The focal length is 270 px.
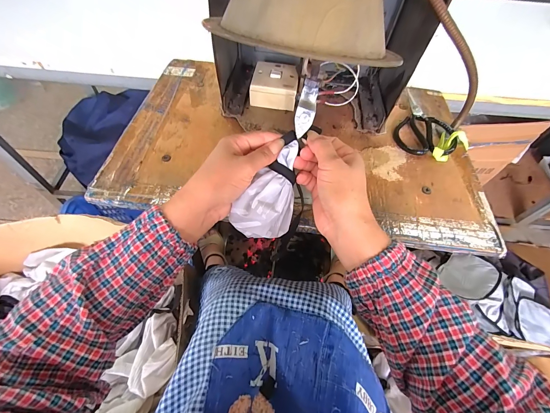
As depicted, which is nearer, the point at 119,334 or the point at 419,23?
the point at 119,334

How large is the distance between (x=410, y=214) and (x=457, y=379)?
0.759 ft

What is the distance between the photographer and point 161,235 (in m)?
0.253

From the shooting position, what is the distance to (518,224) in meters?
1.110

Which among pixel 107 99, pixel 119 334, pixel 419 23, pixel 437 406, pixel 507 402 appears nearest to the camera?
pixel 507 402

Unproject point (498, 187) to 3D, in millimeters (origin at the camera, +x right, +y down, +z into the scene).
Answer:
(1021, -86, 1215)

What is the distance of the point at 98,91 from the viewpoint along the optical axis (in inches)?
49.38

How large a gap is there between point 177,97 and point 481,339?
1.894ft

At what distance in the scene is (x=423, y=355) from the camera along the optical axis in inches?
9.03

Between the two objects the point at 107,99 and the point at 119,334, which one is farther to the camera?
the point at 107,99

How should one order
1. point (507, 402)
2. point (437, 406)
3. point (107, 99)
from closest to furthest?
point (507, 402), point (437, 406), point (107, 99)

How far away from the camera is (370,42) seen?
0.817 feet

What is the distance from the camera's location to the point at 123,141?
447 millimetres

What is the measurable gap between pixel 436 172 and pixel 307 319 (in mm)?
328

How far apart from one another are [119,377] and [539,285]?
1414 mm

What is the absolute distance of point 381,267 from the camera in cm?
24.6

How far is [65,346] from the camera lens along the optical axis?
226 millimetres

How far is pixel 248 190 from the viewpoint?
0.967 ft

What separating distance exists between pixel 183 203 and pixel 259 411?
340 millimetres

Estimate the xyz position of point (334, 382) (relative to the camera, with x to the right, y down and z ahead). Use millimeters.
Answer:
(82, 244, 368)

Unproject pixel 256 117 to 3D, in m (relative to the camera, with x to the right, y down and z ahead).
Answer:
(-0.035, -0.166, 0.497)

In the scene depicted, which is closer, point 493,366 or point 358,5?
point 493,366

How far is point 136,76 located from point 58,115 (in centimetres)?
76.7
